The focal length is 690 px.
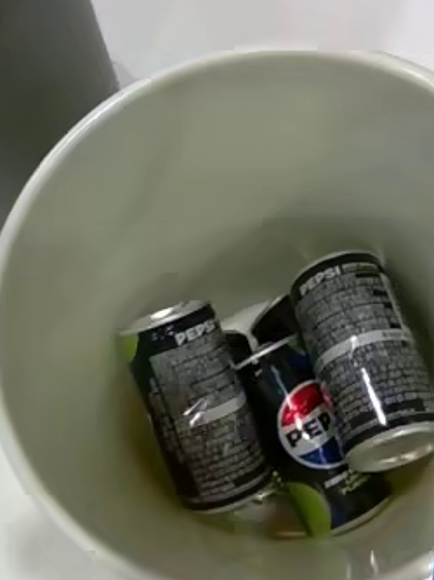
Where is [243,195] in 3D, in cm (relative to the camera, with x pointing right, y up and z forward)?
(1.3, 4.6, 35.2)

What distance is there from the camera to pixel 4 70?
0.341 metres

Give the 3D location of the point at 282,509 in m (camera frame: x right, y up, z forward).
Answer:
(0.039, -0.129, 0.392)

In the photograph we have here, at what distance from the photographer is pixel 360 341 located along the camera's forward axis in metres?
0.325

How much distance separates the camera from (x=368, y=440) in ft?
1.000

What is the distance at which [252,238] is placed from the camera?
390 millimetres

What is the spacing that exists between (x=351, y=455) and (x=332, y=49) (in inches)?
6.75

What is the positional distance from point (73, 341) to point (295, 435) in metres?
0.121

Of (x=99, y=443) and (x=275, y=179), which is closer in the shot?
(x=99, y=443)

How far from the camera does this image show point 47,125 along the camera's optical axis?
395 mm

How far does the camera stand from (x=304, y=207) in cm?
36.3

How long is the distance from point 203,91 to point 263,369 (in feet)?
0.492

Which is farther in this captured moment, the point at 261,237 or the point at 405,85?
the point at 261,237

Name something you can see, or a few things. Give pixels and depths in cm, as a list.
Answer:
- green bin (285, 115): 29.7 cm

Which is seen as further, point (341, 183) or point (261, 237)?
point (261, 237)

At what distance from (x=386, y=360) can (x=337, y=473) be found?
6.1 cm

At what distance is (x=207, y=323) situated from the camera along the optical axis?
338 mm

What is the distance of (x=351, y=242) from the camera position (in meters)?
0.375
